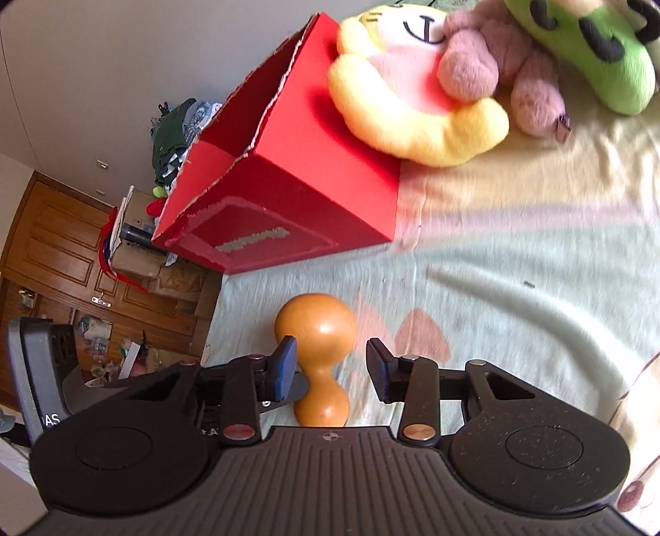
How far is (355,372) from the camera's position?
21.7 cm

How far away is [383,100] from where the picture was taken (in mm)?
171

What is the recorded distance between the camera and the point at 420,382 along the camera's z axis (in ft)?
0.258

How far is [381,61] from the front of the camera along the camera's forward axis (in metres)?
0.188

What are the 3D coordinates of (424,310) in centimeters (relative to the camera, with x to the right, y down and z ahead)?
(6.2, 3.0, 19.7)

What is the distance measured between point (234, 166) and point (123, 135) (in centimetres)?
139.9

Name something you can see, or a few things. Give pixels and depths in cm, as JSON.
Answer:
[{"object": "gourd", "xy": [317, 325], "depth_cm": 19.8}, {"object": "red box", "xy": [313, 172], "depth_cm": 18.6}, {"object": "cluttered floor", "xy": [124, 350], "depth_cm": 188.0}]

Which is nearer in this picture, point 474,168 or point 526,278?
point 526,278

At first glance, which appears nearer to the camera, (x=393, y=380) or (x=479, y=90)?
(x=393, y=380)

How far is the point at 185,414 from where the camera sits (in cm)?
6.0

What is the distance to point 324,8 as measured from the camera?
0.507 metres

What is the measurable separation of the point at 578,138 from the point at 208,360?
0.488 m

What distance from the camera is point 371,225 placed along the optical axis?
8.68 inches

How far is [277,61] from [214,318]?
0.361 m

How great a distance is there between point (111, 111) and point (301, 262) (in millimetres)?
1261

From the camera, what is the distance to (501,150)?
0.187 meters

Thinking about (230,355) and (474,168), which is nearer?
(474,168)

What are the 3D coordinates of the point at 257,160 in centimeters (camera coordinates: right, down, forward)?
(-4.2, -6.0, 16.5)
